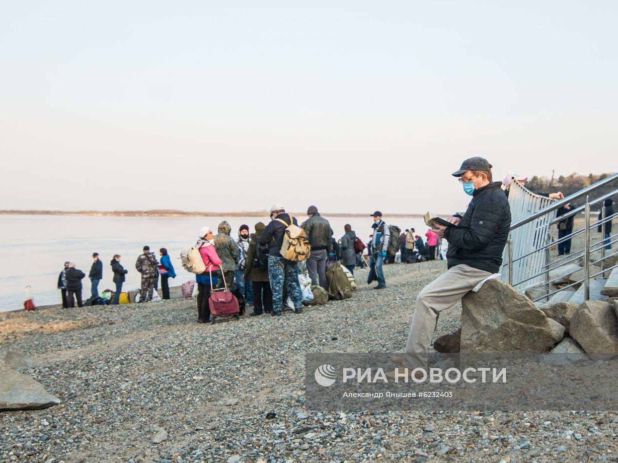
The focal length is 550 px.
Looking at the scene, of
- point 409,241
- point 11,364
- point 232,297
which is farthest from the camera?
point 409,241

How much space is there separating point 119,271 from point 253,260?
31.6 feet

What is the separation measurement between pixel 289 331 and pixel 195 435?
4.01m

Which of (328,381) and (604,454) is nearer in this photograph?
(604,454)

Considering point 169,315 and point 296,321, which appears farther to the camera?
point 169,315

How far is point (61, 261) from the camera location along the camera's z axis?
4210 cm

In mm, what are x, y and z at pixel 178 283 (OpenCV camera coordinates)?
(-6815, 2731, 28723)

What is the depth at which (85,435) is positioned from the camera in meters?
5.26

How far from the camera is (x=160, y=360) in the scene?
788cm

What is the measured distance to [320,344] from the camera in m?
7.48

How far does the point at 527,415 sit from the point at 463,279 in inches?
44.9

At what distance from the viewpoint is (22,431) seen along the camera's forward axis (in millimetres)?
5396

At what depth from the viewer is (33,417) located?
5.83 meters

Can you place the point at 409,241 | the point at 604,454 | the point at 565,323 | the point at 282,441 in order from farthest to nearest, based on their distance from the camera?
the point at 409,241 → the point at 565,323 → the point at 282,441 → the point at 604,454

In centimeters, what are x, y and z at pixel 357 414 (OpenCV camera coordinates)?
(40, 148, 446)

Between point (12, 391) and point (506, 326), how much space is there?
527cm

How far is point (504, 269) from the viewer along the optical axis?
792 cm

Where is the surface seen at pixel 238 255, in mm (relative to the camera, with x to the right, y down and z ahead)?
(-1413, 488, 10976)

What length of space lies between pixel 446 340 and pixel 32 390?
459 centimetres

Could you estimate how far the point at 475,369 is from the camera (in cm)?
484

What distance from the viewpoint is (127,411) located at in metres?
5.86

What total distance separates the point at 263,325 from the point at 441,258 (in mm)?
20854

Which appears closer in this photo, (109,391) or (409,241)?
(109,391)
